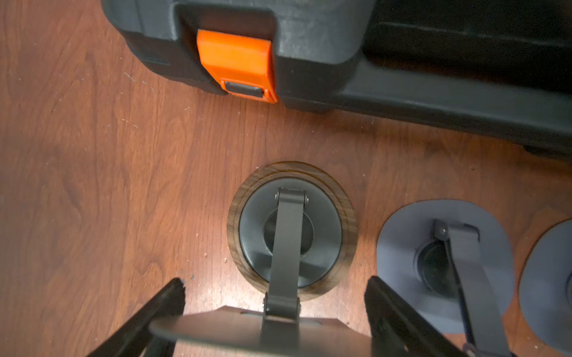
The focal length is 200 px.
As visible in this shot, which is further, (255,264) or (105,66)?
(105,66)

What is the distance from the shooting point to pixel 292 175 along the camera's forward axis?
0.15 metres

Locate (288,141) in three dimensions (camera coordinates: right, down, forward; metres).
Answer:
(0.009, -0.024, 0.152)

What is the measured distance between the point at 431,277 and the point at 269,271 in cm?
10.9

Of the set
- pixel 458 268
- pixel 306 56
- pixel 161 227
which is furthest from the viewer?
pixel 161 227

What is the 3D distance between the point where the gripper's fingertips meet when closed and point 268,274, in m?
0.06

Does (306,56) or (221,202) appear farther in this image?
(221,202)

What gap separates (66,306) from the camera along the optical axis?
0.17m

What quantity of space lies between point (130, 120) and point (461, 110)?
0.23 m

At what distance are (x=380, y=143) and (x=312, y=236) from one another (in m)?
0.08

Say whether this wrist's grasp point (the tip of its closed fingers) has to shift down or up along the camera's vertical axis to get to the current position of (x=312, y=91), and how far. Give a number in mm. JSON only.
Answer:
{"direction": "up", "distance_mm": 89}

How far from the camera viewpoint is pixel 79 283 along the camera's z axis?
173 millimetres

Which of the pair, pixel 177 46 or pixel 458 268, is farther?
pixel 458 268

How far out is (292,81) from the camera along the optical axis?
0.312 ft

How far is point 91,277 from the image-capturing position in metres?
0.17

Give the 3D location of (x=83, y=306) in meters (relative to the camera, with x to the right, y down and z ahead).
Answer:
(-0.165, 0.105, 0.172)

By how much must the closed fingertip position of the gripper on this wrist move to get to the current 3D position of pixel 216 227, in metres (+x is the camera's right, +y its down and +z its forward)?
(-0.047, -0.012, 0.063)

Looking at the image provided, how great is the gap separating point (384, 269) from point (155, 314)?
5.45 inches

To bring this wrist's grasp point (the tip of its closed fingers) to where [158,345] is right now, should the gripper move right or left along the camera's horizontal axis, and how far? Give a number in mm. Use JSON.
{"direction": "left", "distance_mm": 46}

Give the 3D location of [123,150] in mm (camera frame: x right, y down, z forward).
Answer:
(-129, -19, 171)

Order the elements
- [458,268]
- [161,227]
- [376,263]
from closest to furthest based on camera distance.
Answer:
[458,268] → [376,263] → [161,227]

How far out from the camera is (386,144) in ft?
0.47

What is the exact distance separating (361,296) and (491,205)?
104 millimetres

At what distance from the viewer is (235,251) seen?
6.12 inches

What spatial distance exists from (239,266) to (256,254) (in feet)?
0.06

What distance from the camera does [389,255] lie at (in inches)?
5.53

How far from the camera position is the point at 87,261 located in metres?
0.17
